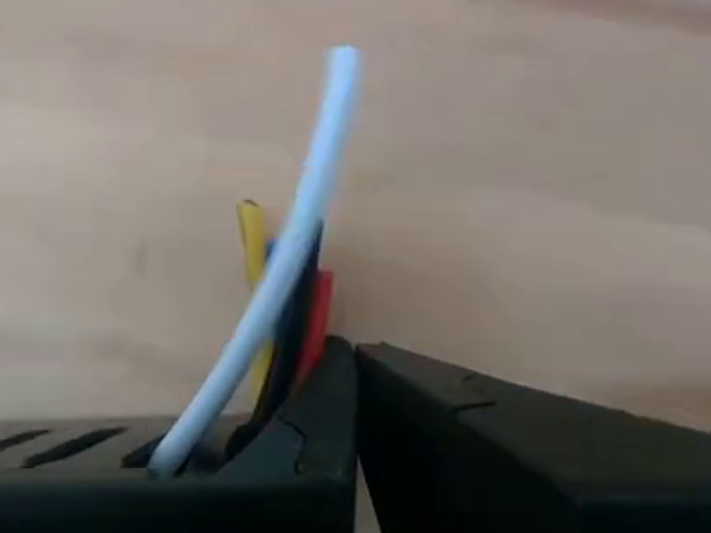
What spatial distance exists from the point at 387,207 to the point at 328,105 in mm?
23

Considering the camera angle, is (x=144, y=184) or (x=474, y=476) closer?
(x=474, y=476)

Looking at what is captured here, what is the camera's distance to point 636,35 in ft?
0.35

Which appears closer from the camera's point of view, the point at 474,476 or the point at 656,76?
the point at 474,476

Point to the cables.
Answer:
(292, 278)

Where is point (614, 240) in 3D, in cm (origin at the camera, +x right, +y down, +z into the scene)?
(4.5, -0.5, 10.6)

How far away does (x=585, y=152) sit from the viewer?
10.8 cm

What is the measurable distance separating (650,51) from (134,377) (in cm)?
11.4

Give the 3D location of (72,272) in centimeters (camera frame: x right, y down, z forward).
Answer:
(-5.9, 0.1, 11.7)

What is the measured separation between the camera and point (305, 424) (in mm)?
72

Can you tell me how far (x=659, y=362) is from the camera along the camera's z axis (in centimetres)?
10.5

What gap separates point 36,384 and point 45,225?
0.03m

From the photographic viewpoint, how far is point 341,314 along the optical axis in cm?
11.1

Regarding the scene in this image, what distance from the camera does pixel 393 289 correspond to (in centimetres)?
11.0

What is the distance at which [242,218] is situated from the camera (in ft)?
0.37

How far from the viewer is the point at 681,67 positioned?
10.7 cm

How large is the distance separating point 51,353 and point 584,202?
0.355 ft
